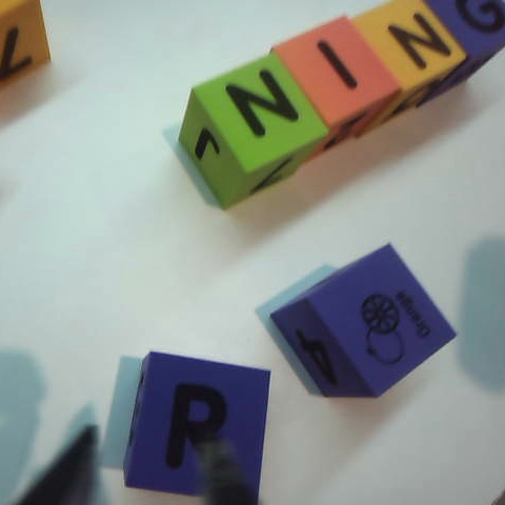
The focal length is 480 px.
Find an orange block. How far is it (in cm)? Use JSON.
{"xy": [342, 76], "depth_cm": 24.7}
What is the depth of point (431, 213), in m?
0.292
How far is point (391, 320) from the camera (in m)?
0.211
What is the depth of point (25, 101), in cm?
26.8
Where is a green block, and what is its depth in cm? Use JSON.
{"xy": [251, 125], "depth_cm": 22.9}
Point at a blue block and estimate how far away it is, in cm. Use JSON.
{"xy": [188, 395], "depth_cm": 18.8}
